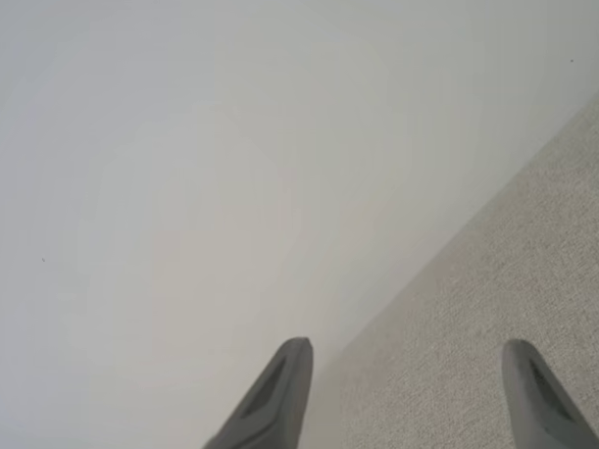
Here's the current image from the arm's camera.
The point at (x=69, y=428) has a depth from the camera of 940 mm.
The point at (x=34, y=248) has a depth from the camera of 725 mm.
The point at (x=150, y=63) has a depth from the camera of 566 mm.
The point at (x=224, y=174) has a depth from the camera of 620 mm.
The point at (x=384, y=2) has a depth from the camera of 490 mm.
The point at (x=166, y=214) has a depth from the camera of 663 mm.
